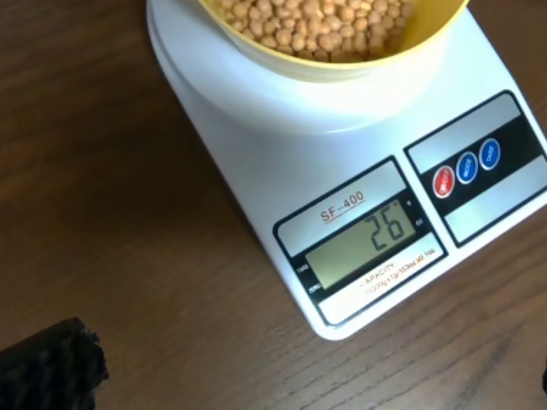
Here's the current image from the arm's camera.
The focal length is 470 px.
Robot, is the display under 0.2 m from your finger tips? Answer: Yes
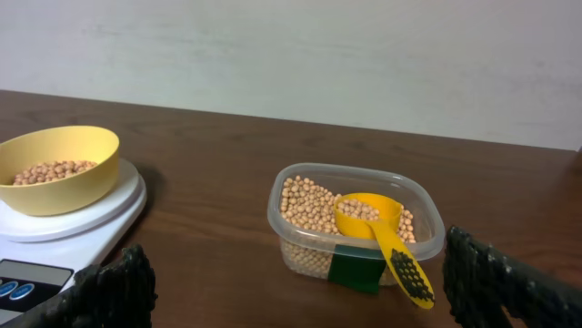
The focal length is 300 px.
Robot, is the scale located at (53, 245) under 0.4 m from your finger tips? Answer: Yes
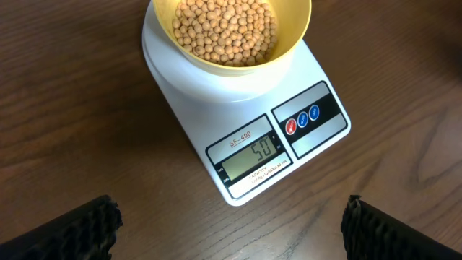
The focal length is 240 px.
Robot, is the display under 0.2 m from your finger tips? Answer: Yes
